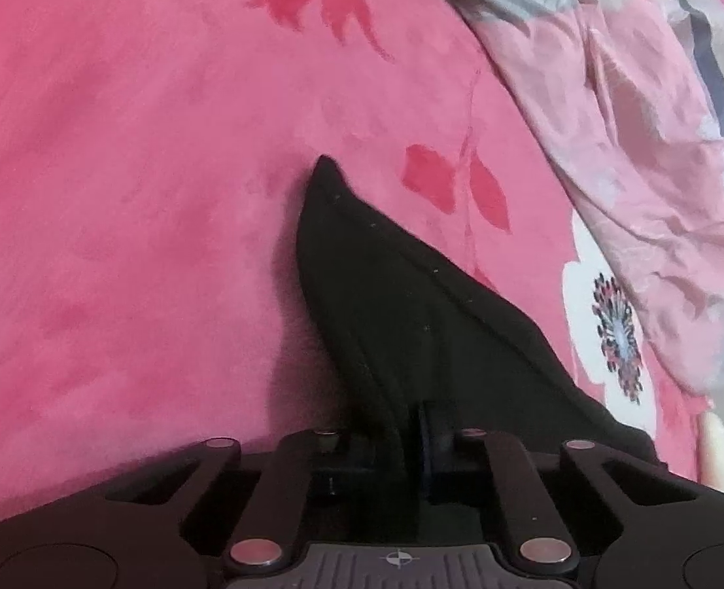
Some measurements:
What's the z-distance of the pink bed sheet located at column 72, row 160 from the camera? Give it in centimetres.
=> I'd say 11.3 centimetres.
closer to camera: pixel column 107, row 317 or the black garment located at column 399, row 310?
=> Pixel column 107, row 317 is nearer the lens.
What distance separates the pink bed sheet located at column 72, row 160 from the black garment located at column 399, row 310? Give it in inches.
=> Somewhere around 4.7 inches.
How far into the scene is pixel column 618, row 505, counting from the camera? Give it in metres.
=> Approximately 0.070 metres.
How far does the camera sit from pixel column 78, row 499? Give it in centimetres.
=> 7.2 centimetres from the camera.
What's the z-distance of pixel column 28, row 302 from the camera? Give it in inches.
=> About 3.7 inches from the camera.
